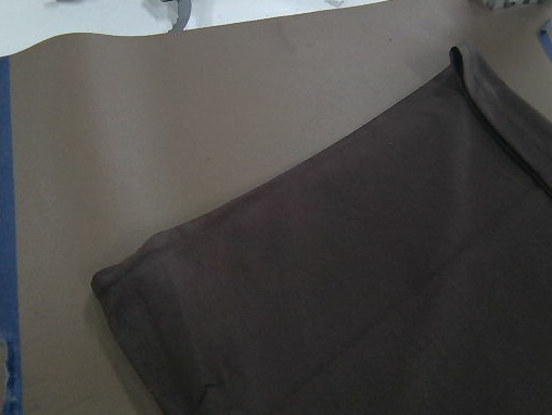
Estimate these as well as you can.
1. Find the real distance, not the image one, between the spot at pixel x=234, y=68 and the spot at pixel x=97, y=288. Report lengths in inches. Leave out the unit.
7.0
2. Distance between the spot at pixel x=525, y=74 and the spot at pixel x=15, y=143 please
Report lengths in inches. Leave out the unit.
14.2
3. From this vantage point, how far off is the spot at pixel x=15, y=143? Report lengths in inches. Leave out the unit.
12.4
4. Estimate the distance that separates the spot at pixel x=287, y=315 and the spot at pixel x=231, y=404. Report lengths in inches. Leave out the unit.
2.1
